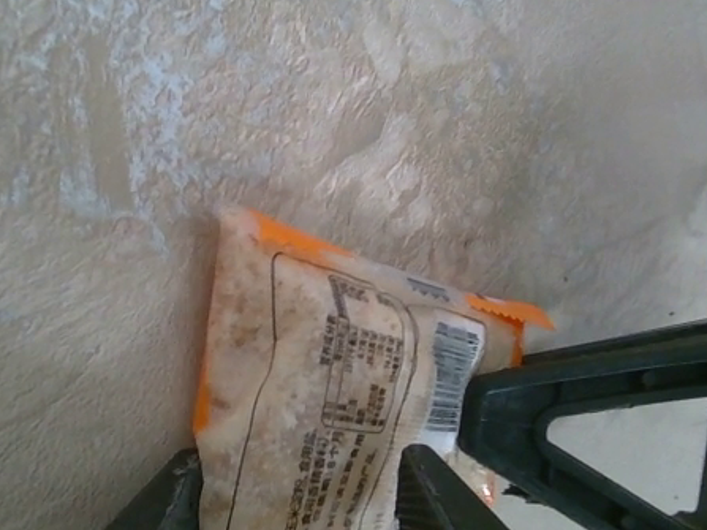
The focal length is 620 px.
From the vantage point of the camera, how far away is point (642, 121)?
0.186m

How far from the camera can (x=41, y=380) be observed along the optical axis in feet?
0.252

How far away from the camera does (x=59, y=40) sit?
0.074 m

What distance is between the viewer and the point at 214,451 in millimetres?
82

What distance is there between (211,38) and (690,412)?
22.3cm

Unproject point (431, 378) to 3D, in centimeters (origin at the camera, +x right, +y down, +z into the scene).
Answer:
(1.3, 1.9, 10.6)

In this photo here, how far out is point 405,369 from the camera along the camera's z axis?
10.0 cm

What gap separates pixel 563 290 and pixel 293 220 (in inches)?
3.57

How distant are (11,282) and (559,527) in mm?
161

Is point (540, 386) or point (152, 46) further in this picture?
point (540, 386)

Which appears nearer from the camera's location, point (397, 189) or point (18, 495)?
point (18, 495)

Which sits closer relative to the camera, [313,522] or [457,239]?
[313,522]

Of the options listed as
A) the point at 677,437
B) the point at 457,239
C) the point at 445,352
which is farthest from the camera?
the point at 677,437

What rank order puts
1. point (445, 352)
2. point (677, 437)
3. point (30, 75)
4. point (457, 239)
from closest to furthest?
point (30, 75) < point (445, 352) < point (457, 239) < point (677, 437)

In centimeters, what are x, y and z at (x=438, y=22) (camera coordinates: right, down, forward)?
(1.6, -4.7, 12.2)

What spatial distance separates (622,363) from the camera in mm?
105

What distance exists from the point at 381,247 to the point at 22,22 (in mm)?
70

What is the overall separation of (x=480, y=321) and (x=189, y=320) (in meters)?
0.057

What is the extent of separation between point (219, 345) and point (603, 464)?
0.150m

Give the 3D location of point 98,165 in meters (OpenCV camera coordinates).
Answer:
(-0.034, -0.013, 0.079)

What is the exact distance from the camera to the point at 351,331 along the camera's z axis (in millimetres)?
91

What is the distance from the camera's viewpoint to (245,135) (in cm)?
9.4

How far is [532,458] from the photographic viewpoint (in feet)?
0.368
